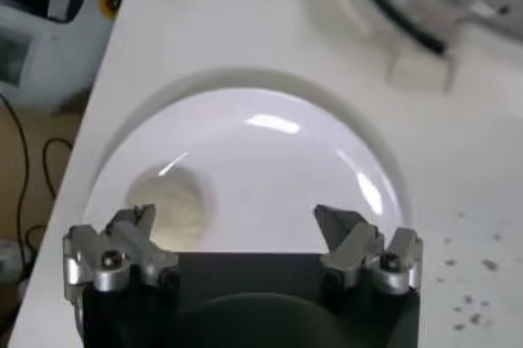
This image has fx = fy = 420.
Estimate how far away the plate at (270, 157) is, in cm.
41.0
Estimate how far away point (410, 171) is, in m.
0.439
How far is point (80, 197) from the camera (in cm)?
43.0
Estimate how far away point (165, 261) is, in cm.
14.9
